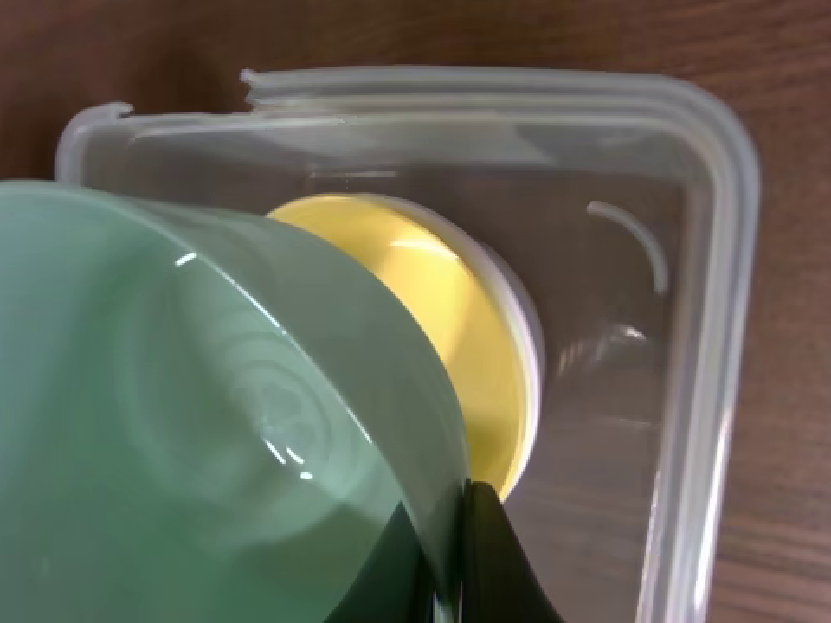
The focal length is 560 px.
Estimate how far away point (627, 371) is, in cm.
20.2
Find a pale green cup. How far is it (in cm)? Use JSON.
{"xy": [172, 407], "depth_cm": 14.9}
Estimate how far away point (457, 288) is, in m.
0.16
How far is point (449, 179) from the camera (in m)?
0.22
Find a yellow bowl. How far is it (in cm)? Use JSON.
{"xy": [367, 225], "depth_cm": 16.8}
